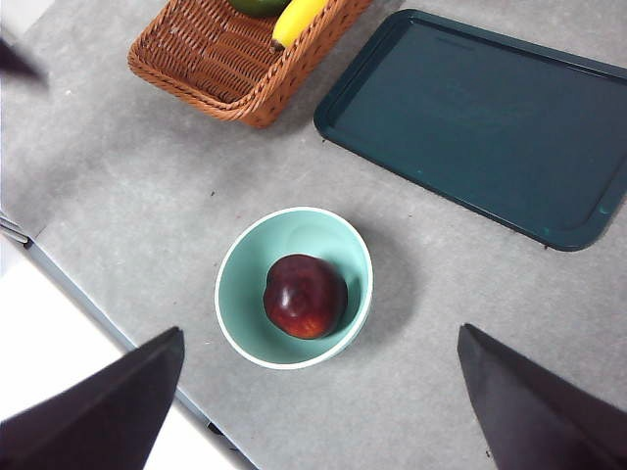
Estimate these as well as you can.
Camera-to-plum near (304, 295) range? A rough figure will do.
0.31 meters
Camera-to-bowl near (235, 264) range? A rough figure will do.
0.36 meters
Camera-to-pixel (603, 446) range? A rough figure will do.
0.07 meters
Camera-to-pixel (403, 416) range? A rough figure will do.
0.31 meters
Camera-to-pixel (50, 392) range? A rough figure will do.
0.40 meters
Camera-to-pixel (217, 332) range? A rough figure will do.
0.38 meters
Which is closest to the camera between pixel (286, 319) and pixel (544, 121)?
Pixel (286, 319)
